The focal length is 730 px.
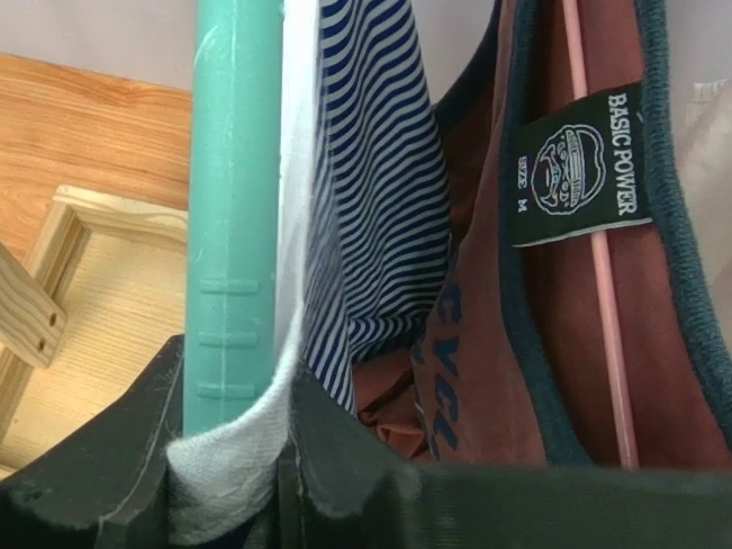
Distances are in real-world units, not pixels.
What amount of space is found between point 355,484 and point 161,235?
1.710ft

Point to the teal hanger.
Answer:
[236, 119]

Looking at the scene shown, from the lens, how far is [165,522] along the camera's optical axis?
0.273ft

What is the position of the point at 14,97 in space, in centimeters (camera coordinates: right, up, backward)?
(-33.8, 17.2, -64.9)

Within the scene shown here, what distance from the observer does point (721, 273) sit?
0.34 meters

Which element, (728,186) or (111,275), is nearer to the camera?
(728,186)

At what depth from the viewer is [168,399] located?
0.336 ft

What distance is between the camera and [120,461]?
8.0 cm

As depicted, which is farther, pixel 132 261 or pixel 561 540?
pixel 132 261

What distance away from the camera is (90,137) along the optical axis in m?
0.63

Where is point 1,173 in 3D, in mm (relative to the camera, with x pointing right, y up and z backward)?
(-332, 93, -615)

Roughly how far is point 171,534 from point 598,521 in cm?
6.8

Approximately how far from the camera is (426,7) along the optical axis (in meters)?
0.51

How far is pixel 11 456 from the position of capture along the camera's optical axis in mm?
508

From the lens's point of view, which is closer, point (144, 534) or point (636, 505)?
point (636, 505)

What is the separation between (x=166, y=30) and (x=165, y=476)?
0.57 metres

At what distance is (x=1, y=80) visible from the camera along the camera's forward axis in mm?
656
